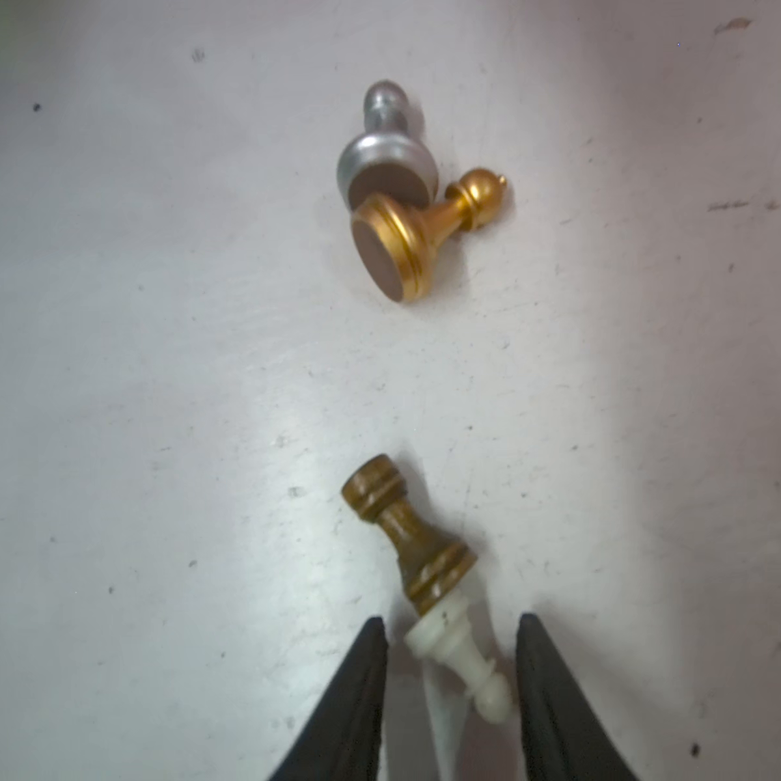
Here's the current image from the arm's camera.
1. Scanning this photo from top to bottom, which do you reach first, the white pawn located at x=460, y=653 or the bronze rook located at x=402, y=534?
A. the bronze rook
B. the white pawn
A.
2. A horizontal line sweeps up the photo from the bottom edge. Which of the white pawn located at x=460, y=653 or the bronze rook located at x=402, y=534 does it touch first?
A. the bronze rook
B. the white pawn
B.
